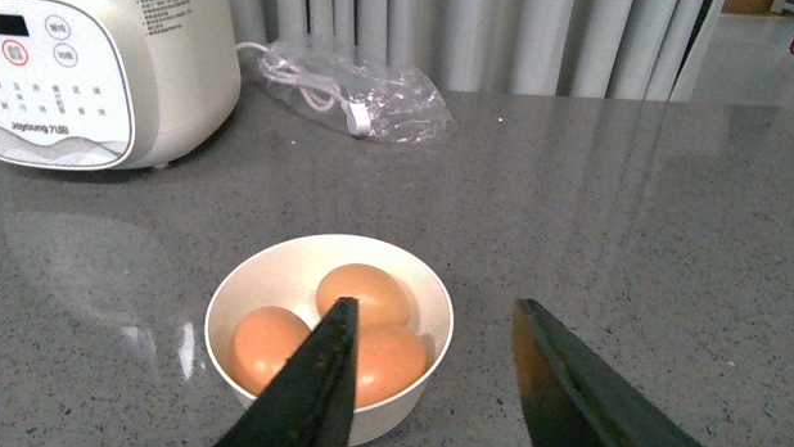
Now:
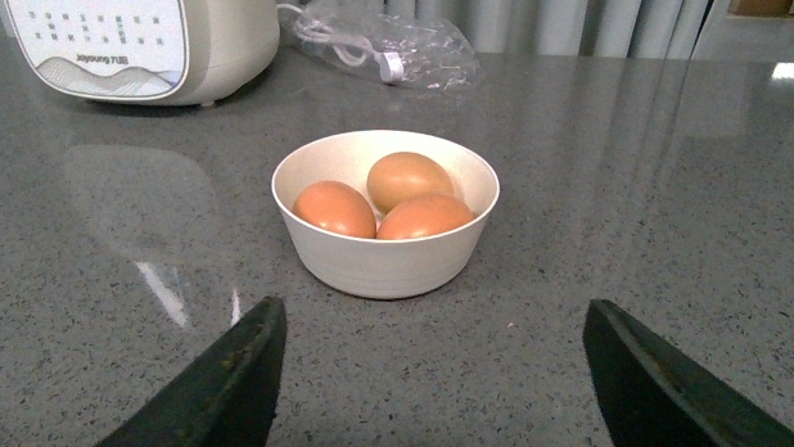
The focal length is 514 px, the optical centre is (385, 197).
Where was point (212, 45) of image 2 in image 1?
[161, 111]
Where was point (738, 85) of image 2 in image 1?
[715, 136]
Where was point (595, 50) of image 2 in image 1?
[573, 88]
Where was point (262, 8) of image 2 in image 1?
[218, 65]
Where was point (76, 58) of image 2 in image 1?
[11, 126]
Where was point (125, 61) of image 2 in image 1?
[65, 130]
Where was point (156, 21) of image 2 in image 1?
[96, 91]
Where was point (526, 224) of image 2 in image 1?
[487, 333]
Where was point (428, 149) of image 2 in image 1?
[383, 259]
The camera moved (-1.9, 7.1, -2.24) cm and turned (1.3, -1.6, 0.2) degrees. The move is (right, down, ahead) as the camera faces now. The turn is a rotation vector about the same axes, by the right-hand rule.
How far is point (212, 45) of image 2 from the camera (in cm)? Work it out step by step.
Same point in image 1: (161, 111)
Lens distortion: small
Corrected for the turn = (161, 111) rotated by (-1.3, 1.6, -0.2) degrees = (178, 125)
Shift in y = 125 − 45 = 80 px
Pixels from centre = 125 − 197 = -72 px
Depth = (focal length × move down − pixels from centre × move ahead) / shift = (514 × 7.1 − (-72) × (-2.24)) / 80 = (3649.4 − 161.28) / 80 = 3488.12 / 80 = 43.6 cm
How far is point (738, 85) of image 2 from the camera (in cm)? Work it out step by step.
Same point in image 1: (715, 136)
Lens distortion: small
Corrected for the turn = (715, 136) rotated by (-1.3, 1.6, -0.2) degrees = (735, 146)
Shift in y = 146 − 85 = 61 px
Pixels from centre = 146 − 197 = -51 px
Depth = (focal length × move down − pixels from centre × move ahead) / shift = (514 × 7.1 − (-51) × (-2.24)) / 61 = (3649.4 − 114.24) / 61 = 3535.16 / 61 = 58.0 cm
